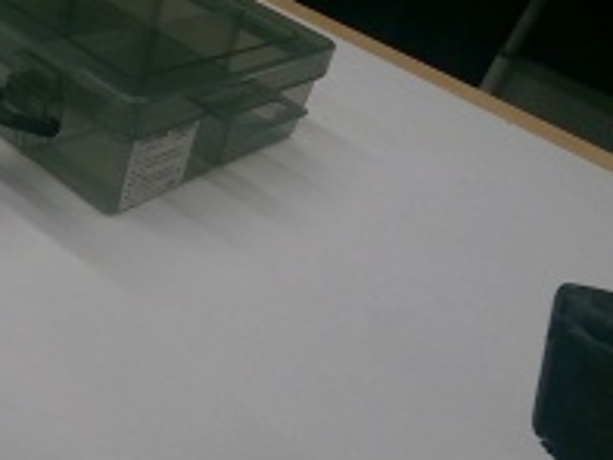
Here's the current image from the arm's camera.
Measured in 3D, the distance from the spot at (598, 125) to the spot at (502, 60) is 10 in.
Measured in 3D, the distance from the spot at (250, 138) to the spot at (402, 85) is 7 in.
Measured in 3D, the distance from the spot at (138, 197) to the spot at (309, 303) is 3 in.
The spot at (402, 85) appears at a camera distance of 17 in.
